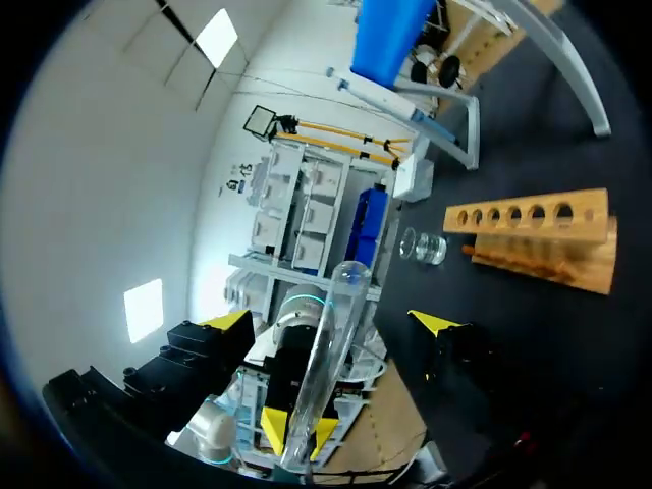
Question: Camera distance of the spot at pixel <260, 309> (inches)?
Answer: Close to 75.6in.

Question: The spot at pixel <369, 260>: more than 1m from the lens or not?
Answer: yes

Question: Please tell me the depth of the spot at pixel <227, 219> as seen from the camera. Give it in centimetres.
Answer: The depth is 234.2cm.

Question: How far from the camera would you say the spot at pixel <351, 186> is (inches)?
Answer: 92.7in.

